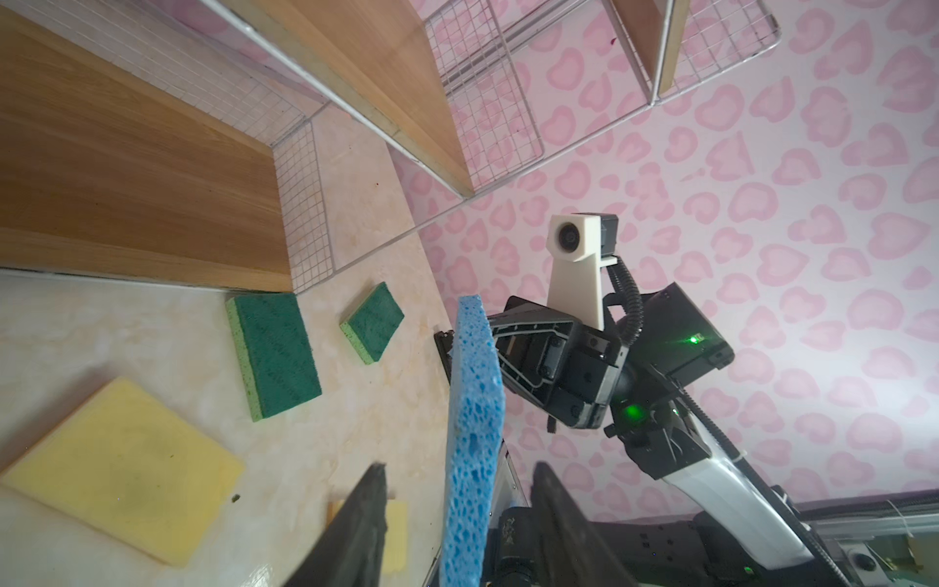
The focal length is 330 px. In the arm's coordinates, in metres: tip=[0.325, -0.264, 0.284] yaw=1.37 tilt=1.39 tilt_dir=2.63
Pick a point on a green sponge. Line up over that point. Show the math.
Green sponge: at (269, 331)
Going straight down, the gripper lands at: (69, 555)
Offset right in the image ≈ 0.050 m
Offset up in the image ≈ 0.179 m
Image right, in the arm's axes = (cos(yaw), sin(yaw)) = (cos(1.37), sin(1.37)) = (0.199, 0.980)
Image up, in the arm's axes = (-sin(yaw), cos(yaw)) = (-0.980, 0.199)
Move = offset right × image right + offset up × image up = 0.050 × (0.199, 0.980) + 0.179 × (-0.980, 0.199) = (-0.165, 0.085) m
Target = tip + move = (0.325, -0.264) + (-0.165, 0.085) = (0.160, -0.179) m
Length of the move = √((-0.165)² + 0.085²) = 0.186 m
Lined up before moving (within 0.02 m)? 0.186 ≥ 0.02, so no
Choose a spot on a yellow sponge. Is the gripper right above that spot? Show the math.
Yellow sponge: at (125, 467)
Going straight down, the gripper lands at: (69, 555)
Offset right in the image ≈ 0.001 m
Offset up in the image ≈ 0.044 m
Image right, in the arm's axes = (cos(yaw), sin(yaw)) = (cos(1.37), sin(1.37)) = (0.199, 0.980)
Image up, in the arm's axes = (-sin(yaw), cos(yaw)) = (-0.980, 0.199)
Move = offset right × image right + offset up × image up = 0.001 × (0.199, 0.980) + 0.044 × (-0.980, 0.199) = (-0.043, 0.010) m
Target = tip + move = (0.325, -0.264) + (-0.043, 0.010) = (0.282, -0.254) m
Length of the move = √((-0.043)² + 0.010²) = 0.044 m
Lined up (within 0.02 m)? 0.044 ≥ 0.02, so no
